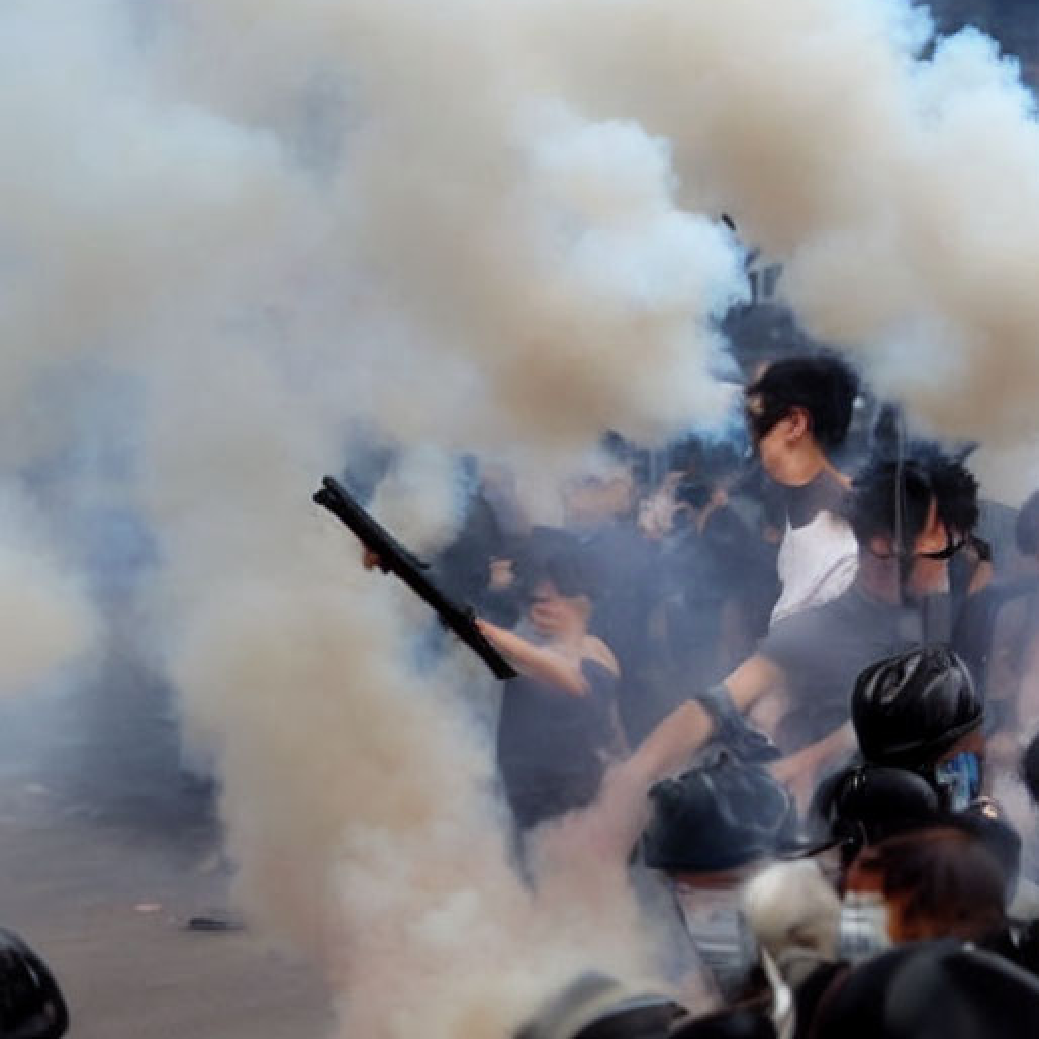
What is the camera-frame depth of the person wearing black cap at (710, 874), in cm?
465.2
